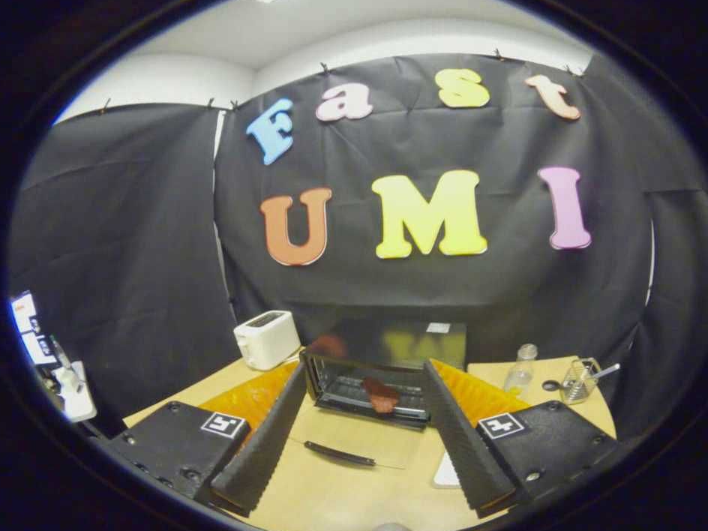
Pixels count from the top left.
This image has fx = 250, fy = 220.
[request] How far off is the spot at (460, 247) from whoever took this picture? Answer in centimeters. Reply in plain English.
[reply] About 69.6 cm from the camera.
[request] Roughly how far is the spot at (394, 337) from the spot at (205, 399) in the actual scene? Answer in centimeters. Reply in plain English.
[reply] roughly 60.5 cm
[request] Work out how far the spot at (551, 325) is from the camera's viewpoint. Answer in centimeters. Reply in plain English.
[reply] The spot at (551, 325) sits about 57.8 cm away.
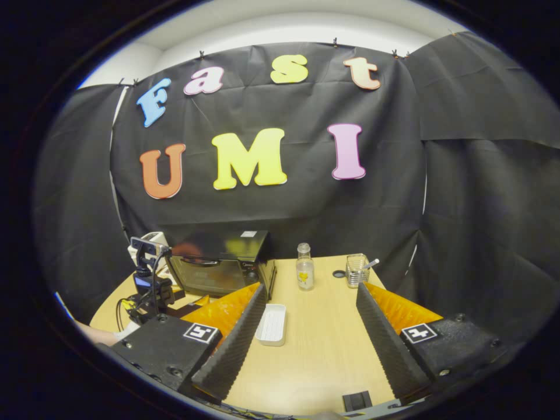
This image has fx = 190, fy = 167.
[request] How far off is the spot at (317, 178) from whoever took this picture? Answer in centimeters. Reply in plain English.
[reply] About 84.2 cm from the camera.
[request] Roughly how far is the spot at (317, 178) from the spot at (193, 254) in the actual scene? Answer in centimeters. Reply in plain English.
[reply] roughly 63.4 cm
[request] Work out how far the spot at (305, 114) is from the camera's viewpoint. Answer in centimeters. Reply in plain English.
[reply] The spot at (305, 114) sits about 78.9 cm away.
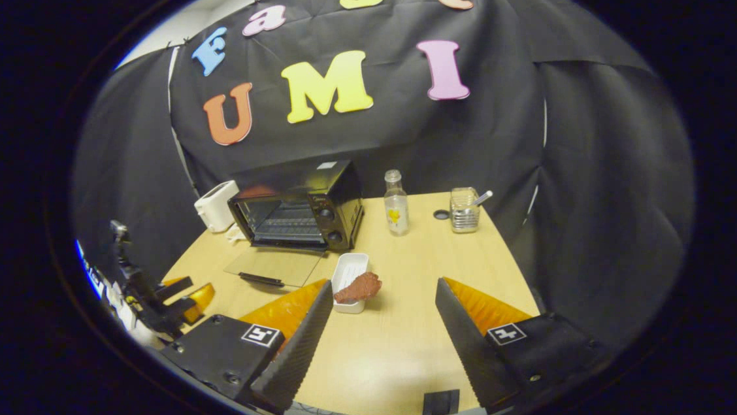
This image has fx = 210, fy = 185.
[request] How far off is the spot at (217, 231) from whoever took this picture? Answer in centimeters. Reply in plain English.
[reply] About 75.3 cm from the camera.
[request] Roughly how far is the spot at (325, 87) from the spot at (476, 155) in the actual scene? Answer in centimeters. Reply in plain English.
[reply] roughly 69.0 cm
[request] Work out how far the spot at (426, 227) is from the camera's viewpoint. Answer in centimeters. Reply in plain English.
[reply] The spot at (426, 227) sits about 58.5 cm away.
